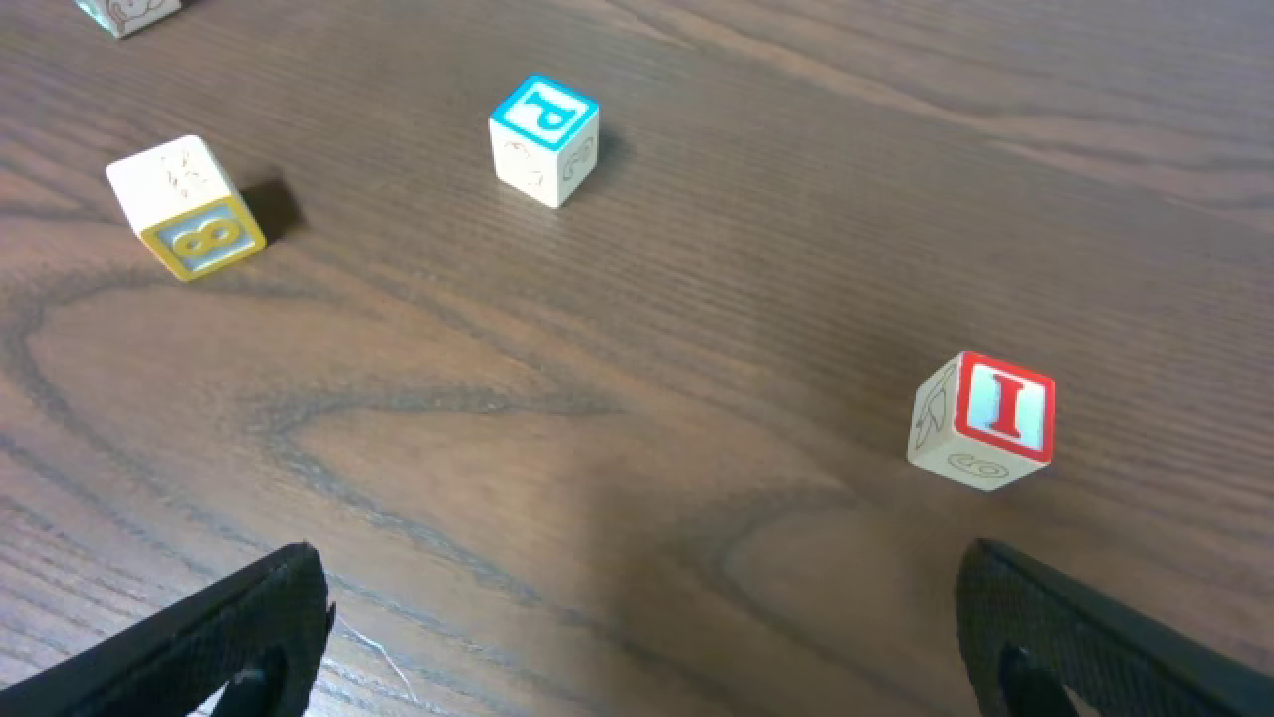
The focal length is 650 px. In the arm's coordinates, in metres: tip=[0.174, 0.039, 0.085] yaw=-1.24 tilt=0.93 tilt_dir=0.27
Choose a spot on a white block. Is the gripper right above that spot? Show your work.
White block: at (184, 206)
Where the gripper would land: (603, 645)
Gap right in the image ≈ -0.136 m
Gap up in the image ≈ 0.122 m
Image right, in the arm's axes = (cos(yaw), sin(yaw)) = (cos(-1.24), sin(-1.24)) = (0.325, -0.946)
Image up, in the arm's axes = (-sin(yaw), cos(yaw)) = (0.946, 0.325)
Move = gap right × image right + gap up × image up = -0.136 × (0.325, -0.946) + 0.122 × (0.946, 0.325) = (0.071, 0.168) m
New position = tip + move = (0.174, 0.039) + (0.071, 0.168) = (0.245, 0.207) m
Length of the move = √(0.071² + 0.168²) = 0.182 m
Lined up (within 0.02 m)? 0.182 ≥ 0.02, so no
